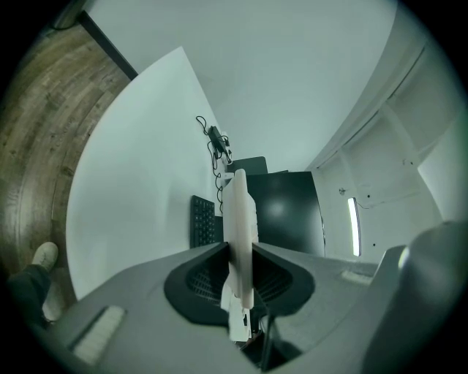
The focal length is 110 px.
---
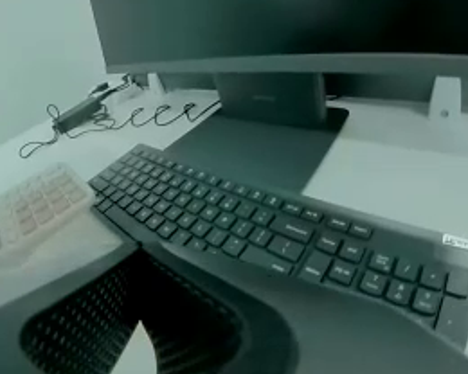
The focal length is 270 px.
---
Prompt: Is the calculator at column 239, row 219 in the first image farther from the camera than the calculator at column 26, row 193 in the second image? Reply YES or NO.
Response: NO

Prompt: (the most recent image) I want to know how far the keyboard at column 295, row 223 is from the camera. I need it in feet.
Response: 0.8 feet

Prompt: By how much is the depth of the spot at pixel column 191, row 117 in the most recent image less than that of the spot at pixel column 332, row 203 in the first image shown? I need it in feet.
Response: 6.2 feet

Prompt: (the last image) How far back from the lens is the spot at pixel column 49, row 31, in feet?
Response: 2.3 feet

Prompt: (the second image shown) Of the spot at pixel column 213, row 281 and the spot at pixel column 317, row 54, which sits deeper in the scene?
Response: The spot at pixel column 317, row 54

